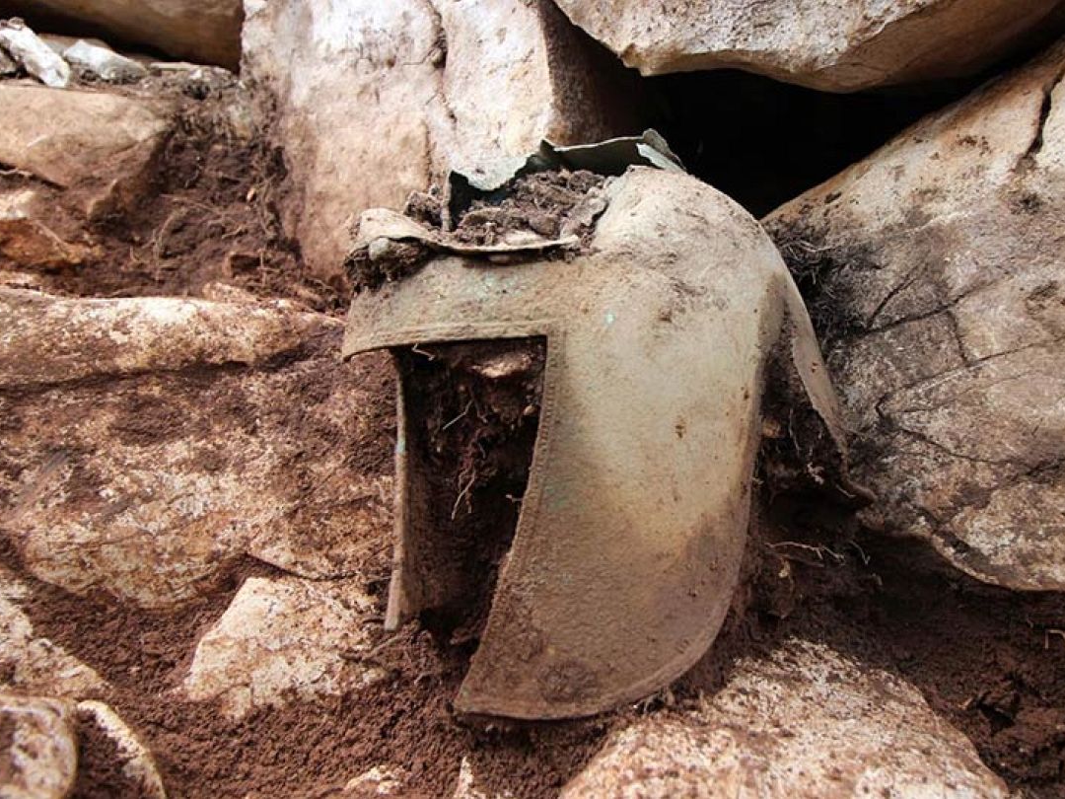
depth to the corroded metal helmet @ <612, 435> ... 47.6 cm.
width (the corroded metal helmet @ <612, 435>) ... 24.6 cm.
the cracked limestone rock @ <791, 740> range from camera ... 49.7 cm.
